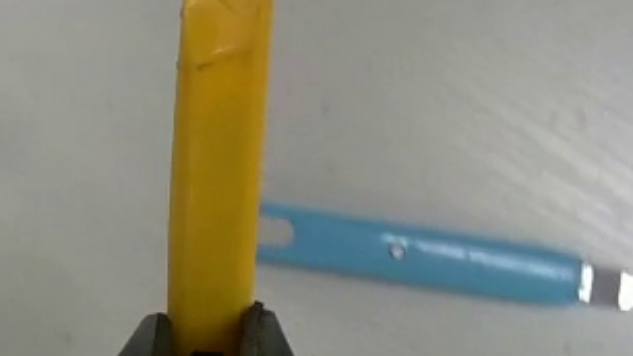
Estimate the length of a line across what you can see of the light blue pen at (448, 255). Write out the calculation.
True size ≈ 1.7 cm
Edges: (444, 288), (452, 233)
Apparent size = √((452 − 444)² + (288 − 233)²) = 56 px
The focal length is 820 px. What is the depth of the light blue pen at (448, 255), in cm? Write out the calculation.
Distance from the camera = focal length × true size ÷ apparent size = 820 × 1.7 ÷ 56 = 24.9 cm
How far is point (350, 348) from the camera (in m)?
0.264
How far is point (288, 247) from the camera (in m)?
0.257
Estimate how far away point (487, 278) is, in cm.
25.3
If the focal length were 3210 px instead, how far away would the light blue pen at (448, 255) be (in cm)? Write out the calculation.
Distance from the camera = focal length × true size ÷ apparent size = 3210 × 1.7 ÷ 56 = 97.4 cm
